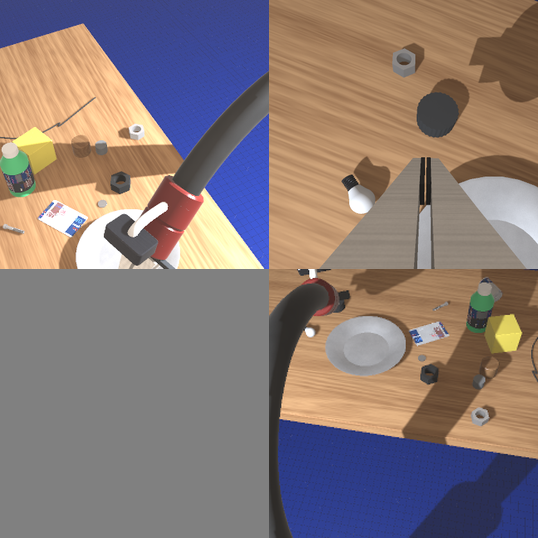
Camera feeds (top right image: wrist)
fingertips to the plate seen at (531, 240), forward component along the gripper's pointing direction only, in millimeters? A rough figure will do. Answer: approximately 25 mm
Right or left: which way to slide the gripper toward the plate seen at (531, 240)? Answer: right
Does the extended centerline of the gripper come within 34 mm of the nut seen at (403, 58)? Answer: no
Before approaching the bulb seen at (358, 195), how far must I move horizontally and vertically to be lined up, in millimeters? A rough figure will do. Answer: left 59 mm, then down 53 mm
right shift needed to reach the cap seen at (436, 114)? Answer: yes
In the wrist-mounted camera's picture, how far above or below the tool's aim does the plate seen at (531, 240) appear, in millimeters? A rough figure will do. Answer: down 105 mm
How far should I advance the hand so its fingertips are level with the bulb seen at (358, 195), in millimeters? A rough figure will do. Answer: approximately 33 mm
